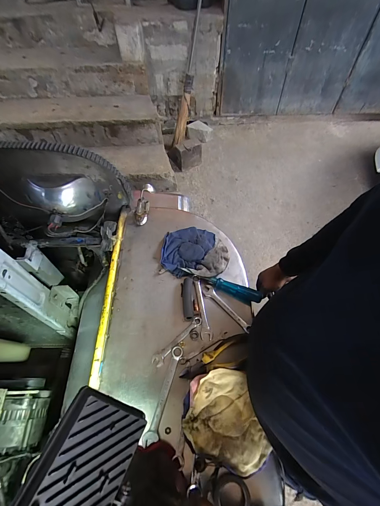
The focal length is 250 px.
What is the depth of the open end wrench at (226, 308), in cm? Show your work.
Edge pixels: (202, 285), (247, 331)
True size parallel to the image plane: about 14.1 cm
Apparent size = sqrt((247 - 202)^2 + (331 - 285)^2) = 64 px
Distance from the camera = focal length * true size / apparent size = 250 * 14.1 / 64 = 55.1 cm
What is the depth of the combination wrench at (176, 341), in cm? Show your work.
Edge pixels: (199, 316), (153, 364)
True size parallel to the image plane: about 13.4 cm
Apparent size = sqrt((199 - 153)^2 + (364 - 316)^2) = 66 px
Distance from the camera = focal length * true size / apparent size = 250 * 13.4 / 66 = 50.8 cm
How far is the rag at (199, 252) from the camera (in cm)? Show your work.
Edge pixels: (160, 255), (229, 256)
True size parallel to the image plane: about 17.2 cm
Apparent size = sqrt((229 - 160)^2 + (256 - 255)^2) = 69 px
Distance from the camera = focal length * true size / apparent size = 250 * 17.2 / 69 = 62.3 cm
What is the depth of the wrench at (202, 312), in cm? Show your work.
Edge pixels: (199, 279), (206, 341)
True size parallel to the image plane: about 13.6 cm
Apparent size = sqrt((206 - 199)^2 + (341 - 279)^2) = 62 px
Distance from the camera = focal length * true size / apparent size = 250 * 13.6 / 62 = 54.8 cm
